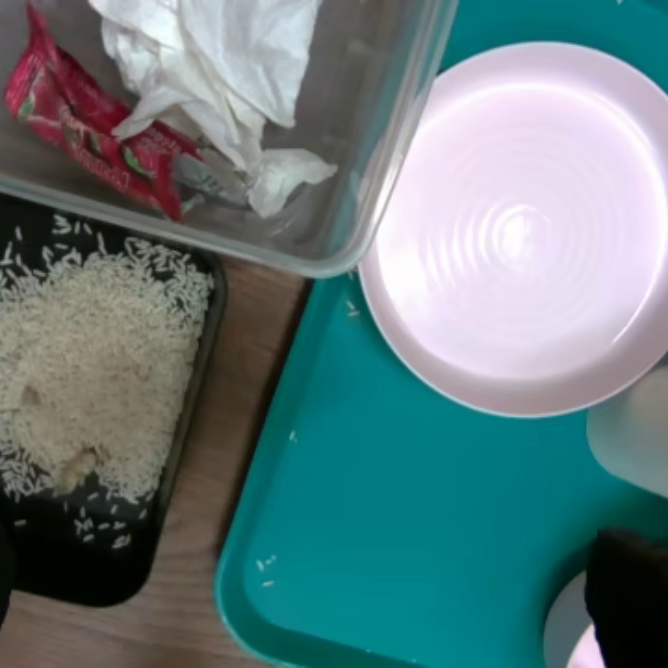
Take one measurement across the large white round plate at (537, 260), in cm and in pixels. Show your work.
True span ≈ 19.0 cm
Opposite edges: (479, 410), (619, 60)
Span in pixels = sqrt((619 - 479)^2 + (410 - 60)^2) = 377 px
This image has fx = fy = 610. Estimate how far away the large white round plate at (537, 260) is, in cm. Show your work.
Distance from the camera = focal length * true span / span in pixels = 610 * 19.0 / 377 = 30.7 cm
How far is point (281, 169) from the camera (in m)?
0.274
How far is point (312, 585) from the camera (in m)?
0.338
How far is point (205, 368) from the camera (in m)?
0.316
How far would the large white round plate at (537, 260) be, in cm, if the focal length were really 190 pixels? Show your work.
Distance from the camera = focal length * true span / span in pixels = 190 * 19.0 / 377 = 9.6 cm
